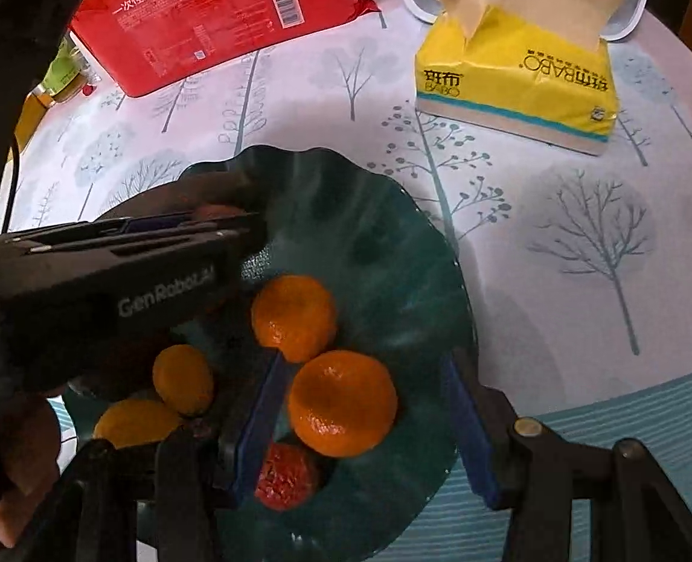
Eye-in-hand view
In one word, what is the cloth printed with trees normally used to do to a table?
Cover

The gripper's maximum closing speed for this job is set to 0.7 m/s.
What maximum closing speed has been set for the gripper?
0.7 m/s

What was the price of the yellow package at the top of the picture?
The photo cannot show that.

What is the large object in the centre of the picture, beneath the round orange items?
It is a dark green plate with a wavy rim.

Depth of the tangerine near x=342, y=402 from the viewer? Measure in millimetres.
136

